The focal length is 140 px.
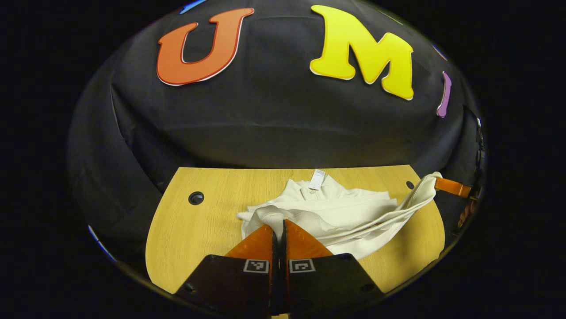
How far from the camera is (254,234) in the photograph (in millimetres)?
108

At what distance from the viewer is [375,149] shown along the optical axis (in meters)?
0.425

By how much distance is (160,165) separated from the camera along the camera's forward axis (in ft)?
1.440

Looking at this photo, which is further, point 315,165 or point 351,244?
point 315,165

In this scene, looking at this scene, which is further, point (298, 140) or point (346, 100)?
point (298, 140)

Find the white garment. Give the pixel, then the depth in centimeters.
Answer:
(336,212), 33.3 centimeters

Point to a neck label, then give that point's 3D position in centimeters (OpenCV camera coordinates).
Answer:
[316, 179], at (11.2, 6.1, 44.2)

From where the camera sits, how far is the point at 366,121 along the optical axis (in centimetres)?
34.2

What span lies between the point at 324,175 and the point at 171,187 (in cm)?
52.5

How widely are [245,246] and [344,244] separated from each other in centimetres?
22.4

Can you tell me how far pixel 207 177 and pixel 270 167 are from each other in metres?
0.217

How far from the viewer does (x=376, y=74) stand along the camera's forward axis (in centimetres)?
23.0

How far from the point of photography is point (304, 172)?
47.5cm

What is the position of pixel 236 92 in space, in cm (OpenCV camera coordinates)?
(-10.7, -18.8, 28.6)

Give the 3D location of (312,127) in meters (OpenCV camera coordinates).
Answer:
(0.082, -0.104, 0.359)

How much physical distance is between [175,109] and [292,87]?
327 mm

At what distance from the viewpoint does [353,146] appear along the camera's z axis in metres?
0.415

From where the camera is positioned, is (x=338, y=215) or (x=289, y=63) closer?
(x=289, y=63)

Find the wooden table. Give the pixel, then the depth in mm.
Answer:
[194, 230], 265 mm

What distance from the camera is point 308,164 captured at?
18.40 inches
